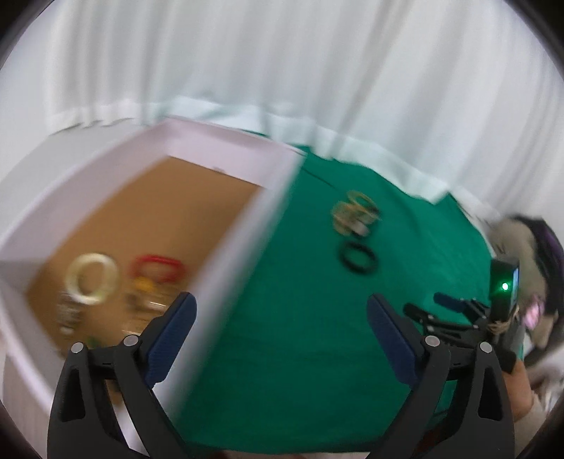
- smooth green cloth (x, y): (299, 317)
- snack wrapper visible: no
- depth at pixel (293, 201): 429 mm
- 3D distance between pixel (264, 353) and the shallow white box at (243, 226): 141 mm
